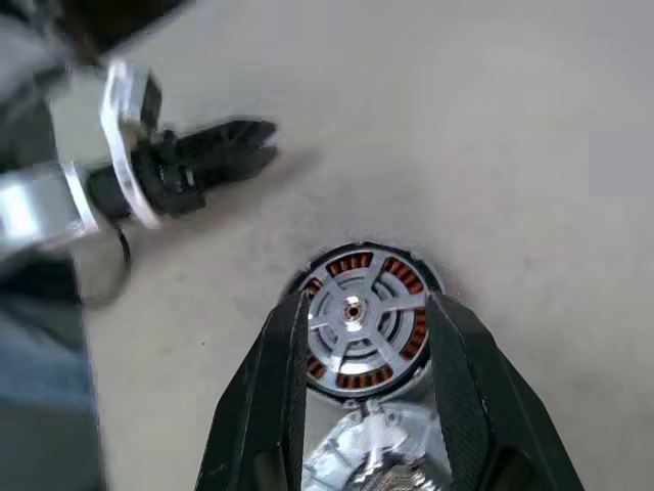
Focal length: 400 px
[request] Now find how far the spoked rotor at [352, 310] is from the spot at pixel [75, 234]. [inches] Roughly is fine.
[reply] 8
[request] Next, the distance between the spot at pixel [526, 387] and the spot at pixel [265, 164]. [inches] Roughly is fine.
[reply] 11
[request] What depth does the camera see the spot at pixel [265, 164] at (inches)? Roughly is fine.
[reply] 13
